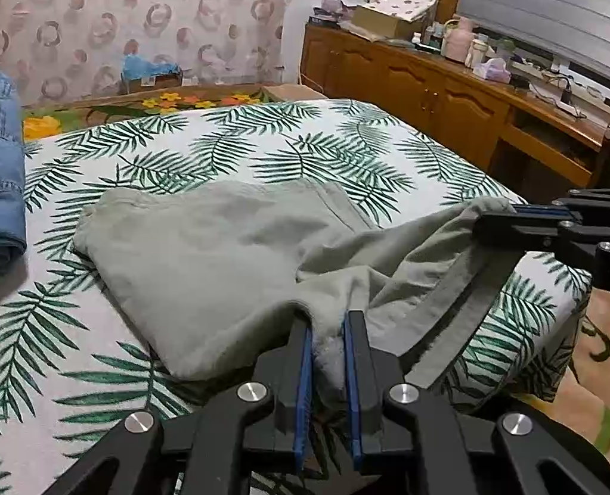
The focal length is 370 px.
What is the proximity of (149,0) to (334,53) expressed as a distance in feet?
3.858

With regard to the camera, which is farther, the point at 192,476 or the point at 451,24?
the point at 451,24

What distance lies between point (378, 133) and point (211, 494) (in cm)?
52.3

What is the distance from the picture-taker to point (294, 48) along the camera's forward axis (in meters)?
2.247

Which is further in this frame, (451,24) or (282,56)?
(282,56)

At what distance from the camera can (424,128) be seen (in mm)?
1664

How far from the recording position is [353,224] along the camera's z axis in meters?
0.297

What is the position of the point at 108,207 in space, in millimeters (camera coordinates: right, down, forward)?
(-158, -31, 267)

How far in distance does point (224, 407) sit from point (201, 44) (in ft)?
7.653

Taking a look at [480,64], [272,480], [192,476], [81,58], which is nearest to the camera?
[192,476]

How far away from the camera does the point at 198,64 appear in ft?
6.569

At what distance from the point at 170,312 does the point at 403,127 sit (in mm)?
484

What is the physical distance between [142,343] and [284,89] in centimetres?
159.3

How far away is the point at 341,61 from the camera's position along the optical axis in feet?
6.636

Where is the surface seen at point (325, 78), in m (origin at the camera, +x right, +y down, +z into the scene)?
(0.122, -1.069, 2.178)

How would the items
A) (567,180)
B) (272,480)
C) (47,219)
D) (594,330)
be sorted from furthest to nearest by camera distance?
(567,180) > (594,330) > (47,219) > (272,480)

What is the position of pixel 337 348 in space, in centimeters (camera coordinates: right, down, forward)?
(0.9, 3.0, 10.8)

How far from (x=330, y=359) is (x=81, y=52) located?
88.87 inches

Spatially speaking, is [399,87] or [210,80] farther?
[210,80]

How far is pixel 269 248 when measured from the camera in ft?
0.806

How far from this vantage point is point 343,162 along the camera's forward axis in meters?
0.425

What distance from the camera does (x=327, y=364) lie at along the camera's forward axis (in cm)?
10.7

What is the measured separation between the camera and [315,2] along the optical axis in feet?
6.894
